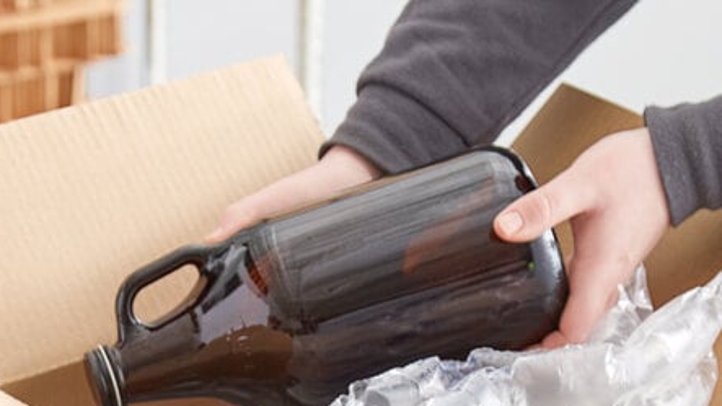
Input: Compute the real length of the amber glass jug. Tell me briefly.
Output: close to 0.25 m
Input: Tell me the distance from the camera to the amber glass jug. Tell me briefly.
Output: 1.60 m, roughly.
